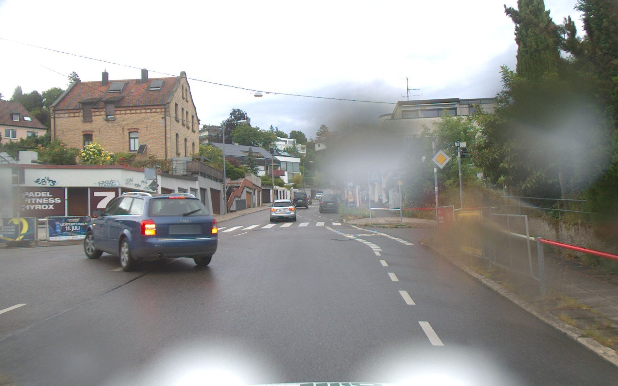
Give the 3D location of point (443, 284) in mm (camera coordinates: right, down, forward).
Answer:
(2231, 1567, 8999)

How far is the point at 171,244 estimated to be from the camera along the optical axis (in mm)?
9236

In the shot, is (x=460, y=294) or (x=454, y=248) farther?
(x=454, y=248)

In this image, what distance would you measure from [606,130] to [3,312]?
30.4 feet

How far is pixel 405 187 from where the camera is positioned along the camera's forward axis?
34492 mm

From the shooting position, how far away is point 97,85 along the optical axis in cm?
5688

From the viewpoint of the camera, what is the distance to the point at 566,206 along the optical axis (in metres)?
11.6

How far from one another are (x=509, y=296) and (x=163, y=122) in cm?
4787

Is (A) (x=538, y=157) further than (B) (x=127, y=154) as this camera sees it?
No

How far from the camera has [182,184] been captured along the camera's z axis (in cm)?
3832

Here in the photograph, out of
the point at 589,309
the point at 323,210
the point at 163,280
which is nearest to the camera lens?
the point at 589,309

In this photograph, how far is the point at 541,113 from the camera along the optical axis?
1181cm

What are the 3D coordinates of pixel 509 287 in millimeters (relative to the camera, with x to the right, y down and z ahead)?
(3107, 1471, 8254)

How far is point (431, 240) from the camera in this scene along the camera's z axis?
52.1 feet

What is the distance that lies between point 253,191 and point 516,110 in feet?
190

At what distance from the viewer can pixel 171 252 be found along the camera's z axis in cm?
925

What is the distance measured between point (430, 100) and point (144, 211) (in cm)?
4130

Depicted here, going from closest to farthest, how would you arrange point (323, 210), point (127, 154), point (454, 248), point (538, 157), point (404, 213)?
point (538, 157), point (454, 248), point (404, 213), point (323, 210), point (127, 154)

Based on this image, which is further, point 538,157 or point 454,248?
point 454,248

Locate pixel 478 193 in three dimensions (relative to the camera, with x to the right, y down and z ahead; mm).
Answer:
(10828, 207, 34173)

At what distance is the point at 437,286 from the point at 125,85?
53848mm

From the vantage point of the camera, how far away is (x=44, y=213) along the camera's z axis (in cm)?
2539

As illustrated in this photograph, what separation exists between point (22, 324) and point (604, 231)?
8832 mm
